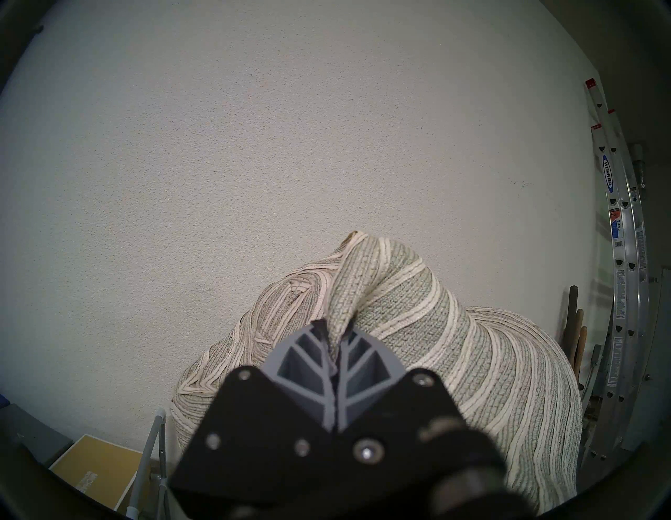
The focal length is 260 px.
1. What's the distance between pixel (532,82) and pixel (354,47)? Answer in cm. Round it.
Estimated: 83 cm.
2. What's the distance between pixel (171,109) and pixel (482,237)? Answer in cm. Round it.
Estimated: 84 cm.
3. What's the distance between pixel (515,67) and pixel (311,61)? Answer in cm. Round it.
Estimated: 85 cm.
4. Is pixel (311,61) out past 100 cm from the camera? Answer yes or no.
No
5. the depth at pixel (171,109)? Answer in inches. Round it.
Somewhere near 18 in.
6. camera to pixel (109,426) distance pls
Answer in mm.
Somewhere near 405 mm.
